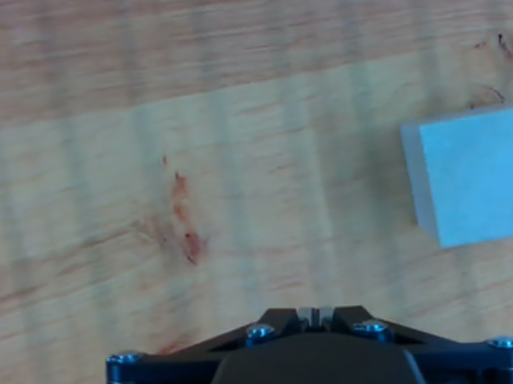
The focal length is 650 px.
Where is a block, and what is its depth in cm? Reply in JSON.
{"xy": [476, 151], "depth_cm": 30.1}
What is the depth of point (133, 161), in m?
0.355
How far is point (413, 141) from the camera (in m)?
0.325
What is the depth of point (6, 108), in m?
0.350
